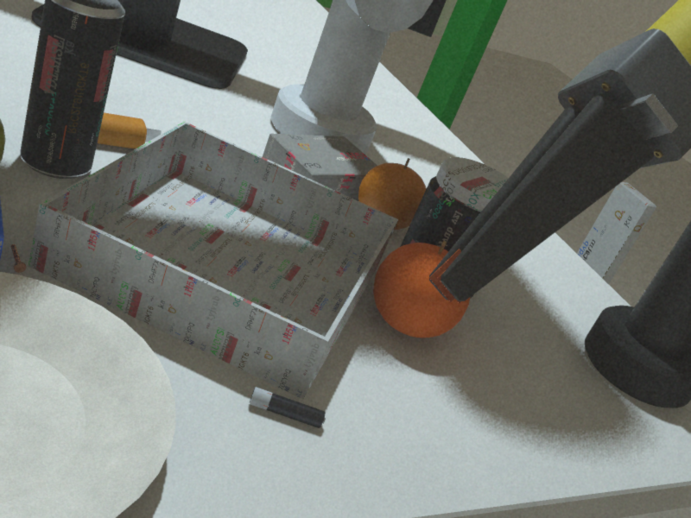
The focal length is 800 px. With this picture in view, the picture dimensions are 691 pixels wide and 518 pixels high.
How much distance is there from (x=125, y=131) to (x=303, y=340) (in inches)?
11.63

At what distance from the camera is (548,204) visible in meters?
0.400

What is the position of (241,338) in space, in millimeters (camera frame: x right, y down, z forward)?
(-63, 48, 482)

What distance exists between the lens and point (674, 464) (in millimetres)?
569

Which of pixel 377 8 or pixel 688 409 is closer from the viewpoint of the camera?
pixel 688 409

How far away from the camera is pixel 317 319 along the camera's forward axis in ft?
1.838

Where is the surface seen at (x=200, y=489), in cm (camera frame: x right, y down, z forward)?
(-7.3, 11.6, 40.3)

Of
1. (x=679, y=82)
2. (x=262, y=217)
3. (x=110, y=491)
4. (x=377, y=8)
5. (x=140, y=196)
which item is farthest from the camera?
(x=377, y=8)

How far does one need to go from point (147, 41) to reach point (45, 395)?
0.572 m

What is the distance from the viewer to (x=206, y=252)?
582mm

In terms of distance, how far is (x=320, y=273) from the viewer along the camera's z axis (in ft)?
2.012

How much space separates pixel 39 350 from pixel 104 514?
0.125m

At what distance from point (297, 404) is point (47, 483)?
147mm

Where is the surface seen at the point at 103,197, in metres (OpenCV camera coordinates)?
(-0.169, -0.043, 0.559)

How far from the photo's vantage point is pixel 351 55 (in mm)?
782

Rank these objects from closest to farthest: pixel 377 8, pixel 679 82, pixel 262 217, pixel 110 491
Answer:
pixel 110 491 → pixel 679 82 → pixel 262 217 → pixel 377 8

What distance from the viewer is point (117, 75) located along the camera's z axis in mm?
804

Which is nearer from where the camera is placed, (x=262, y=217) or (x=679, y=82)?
(x=679, y=82)

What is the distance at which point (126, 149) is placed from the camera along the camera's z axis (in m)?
0.679

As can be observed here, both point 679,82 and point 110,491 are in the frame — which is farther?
point 679,82

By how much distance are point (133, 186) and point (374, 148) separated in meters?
0.344

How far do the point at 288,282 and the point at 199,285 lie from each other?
121 mm

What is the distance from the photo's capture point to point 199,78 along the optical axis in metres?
0.856
